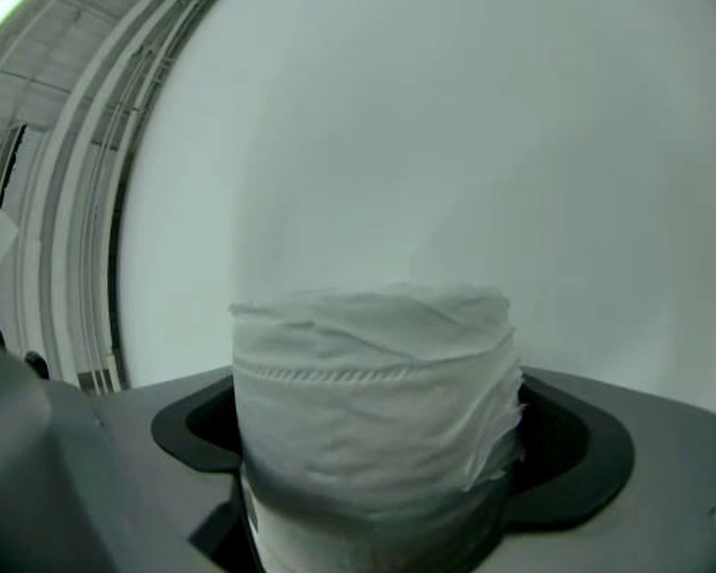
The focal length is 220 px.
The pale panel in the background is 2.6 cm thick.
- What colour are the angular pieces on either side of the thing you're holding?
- They are black.
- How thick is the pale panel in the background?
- 2.6 cm
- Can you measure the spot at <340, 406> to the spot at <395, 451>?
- 2.4 cm
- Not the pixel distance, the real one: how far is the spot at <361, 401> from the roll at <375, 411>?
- 0.6 cm
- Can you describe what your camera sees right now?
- A white paper roll with a slightly ragged edge sits right in front of me, between dark gripper parts. Behind it is a grey surface and a large, plain pale wall or panel. At the upper left, light-coloured pipes or beams curve through the view.
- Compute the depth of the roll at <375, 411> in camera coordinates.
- 6.6 cm
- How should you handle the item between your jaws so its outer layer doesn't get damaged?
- Grip gently and avoid snagging loose edges.
